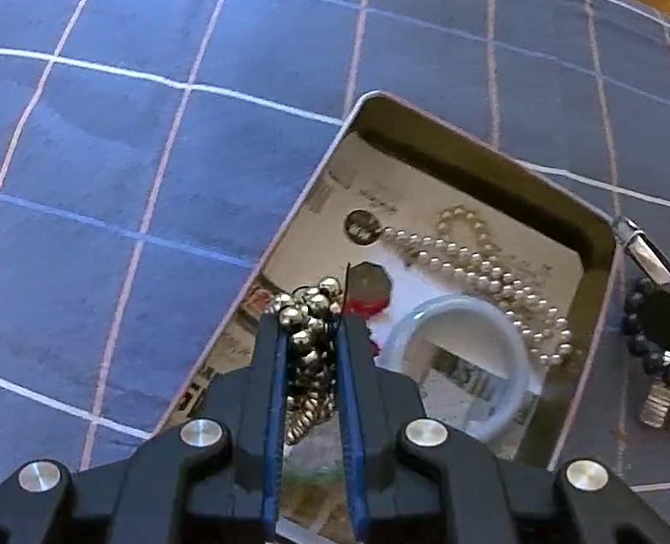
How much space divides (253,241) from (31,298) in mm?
115

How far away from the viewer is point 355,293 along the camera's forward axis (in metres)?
0.255

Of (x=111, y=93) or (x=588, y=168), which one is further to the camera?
(x=588, y=168)

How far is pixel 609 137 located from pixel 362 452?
12.42 inches

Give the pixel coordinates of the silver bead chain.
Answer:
[312,357]

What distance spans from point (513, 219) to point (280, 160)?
129 mm

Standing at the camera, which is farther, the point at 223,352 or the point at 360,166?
the point at 360,166

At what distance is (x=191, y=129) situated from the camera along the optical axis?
266mm

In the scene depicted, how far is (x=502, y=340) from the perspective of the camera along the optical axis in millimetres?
249

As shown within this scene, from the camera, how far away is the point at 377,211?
0.270 meters

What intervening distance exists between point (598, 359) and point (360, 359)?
0.713 feet

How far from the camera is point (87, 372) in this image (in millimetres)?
222

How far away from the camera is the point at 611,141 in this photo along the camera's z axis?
1.025 ft

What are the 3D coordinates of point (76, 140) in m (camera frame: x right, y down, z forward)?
(-0.139, -0.068, 0.253)

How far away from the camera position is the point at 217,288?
0.245 m

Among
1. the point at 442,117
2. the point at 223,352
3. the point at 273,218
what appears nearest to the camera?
the point at 223,352

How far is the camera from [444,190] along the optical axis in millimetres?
277

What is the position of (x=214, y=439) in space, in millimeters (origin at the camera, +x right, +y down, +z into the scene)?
(-19, 28, 81)
